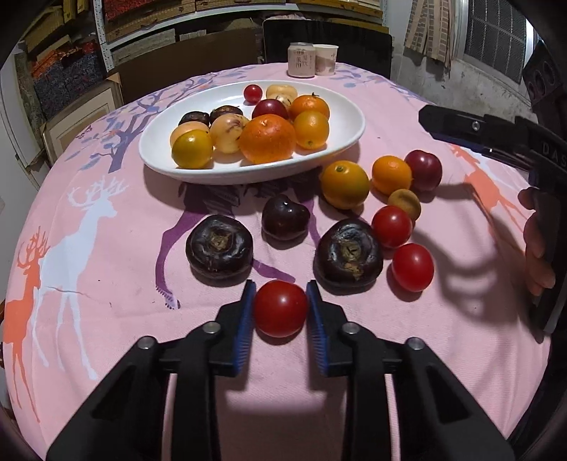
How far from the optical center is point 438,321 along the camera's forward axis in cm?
10.8

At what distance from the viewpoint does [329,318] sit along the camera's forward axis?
0.285 feet

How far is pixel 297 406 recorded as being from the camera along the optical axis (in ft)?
0.288

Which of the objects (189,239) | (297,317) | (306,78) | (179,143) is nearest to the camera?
(297,317)

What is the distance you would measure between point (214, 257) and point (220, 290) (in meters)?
0.023

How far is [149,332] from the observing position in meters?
0.111

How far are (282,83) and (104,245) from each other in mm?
328

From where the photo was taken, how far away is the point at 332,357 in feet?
0.215

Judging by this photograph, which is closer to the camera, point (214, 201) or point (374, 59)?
point (214, 201)

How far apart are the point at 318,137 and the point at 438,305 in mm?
172

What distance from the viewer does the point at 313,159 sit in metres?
0.149

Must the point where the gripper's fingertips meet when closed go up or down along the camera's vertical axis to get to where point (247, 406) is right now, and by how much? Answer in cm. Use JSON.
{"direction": "down", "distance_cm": 5.7}

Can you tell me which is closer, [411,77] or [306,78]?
[306,78]

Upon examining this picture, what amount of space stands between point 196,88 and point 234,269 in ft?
1.573

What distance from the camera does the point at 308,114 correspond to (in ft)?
0.606

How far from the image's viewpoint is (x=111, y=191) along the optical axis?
0.194 m

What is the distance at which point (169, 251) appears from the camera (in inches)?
5.79

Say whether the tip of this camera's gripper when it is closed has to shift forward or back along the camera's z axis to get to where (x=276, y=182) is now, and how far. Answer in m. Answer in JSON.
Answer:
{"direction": "forward", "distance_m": 0.056}

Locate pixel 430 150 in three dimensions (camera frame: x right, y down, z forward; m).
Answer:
(0.196, -0.109, 0.220)

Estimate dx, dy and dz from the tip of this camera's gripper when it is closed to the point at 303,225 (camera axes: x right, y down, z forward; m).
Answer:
(0.016, -0.041, 0.012)

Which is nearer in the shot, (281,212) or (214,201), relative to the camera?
(281,212)

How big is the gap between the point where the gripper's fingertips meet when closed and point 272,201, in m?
0.059

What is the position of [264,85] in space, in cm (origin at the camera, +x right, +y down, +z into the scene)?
(-2.5, -23.8, 29.2)

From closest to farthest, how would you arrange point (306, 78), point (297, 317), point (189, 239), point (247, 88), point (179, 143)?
point (297, 317) < point (189, 239) < point (179, 143) < point (247, 88) < point (306, 78)

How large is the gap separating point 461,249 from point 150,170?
326 millimetres

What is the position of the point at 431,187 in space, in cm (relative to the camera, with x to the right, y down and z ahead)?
(14.1, -4.3, 16.4)

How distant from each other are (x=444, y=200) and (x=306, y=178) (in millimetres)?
143
